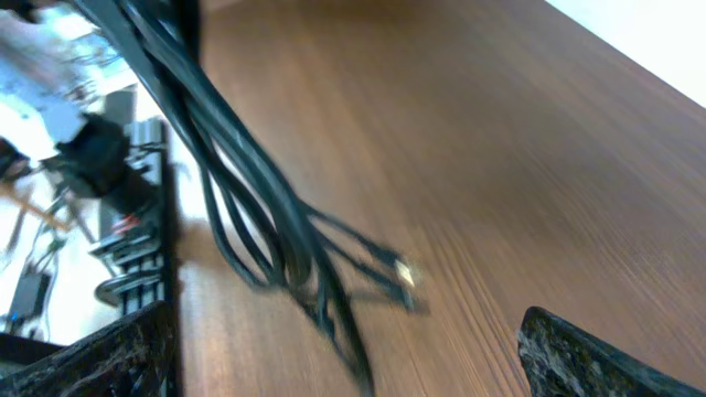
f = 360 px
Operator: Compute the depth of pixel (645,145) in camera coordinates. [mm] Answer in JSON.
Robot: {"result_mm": 458}
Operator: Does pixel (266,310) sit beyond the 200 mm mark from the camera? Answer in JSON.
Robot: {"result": true}
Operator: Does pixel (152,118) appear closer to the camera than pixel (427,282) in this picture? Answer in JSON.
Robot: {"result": false}
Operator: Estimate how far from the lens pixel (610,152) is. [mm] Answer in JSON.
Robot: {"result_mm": 462}
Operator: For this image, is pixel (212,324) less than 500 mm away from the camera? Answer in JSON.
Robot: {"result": true}
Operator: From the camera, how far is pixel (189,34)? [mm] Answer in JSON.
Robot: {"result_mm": 147}
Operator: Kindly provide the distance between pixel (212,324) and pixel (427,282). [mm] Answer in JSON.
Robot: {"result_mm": 261}
